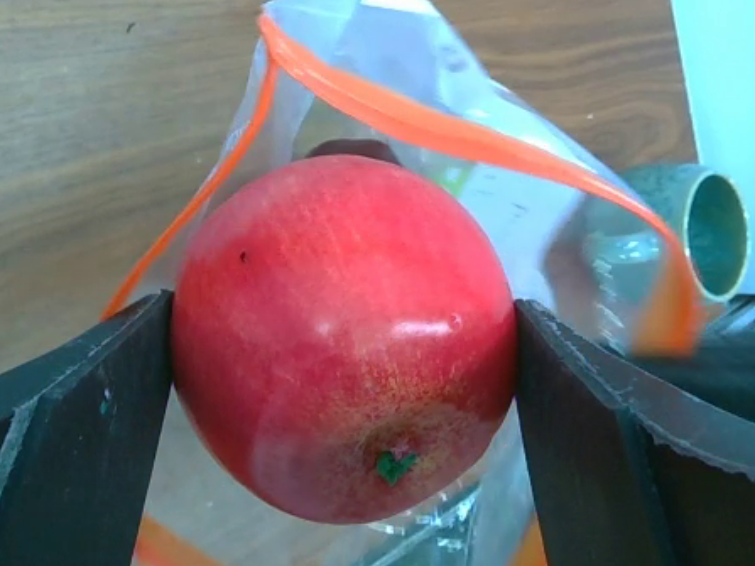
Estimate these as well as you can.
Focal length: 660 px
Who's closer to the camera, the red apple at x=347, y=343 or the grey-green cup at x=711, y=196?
The red apple, it seems.
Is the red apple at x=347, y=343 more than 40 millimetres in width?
Yes
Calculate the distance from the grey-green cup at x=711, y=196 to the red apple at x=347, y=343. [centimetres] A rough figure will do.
About 45 centimetres.
